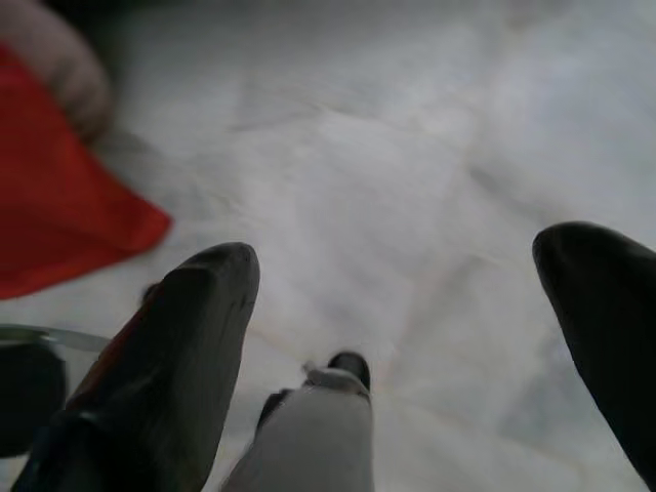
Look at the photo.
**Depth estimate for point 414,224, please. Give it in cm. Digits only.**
63.3

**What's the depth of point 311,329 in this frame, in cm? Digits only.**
64.1

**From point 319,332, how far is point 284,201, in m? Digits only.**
0.214

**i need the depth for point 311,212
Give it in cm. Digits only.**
65.7

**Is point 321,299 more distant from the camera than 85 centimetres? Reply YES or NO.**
NO

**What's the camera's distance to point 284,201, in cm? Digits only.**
67.5

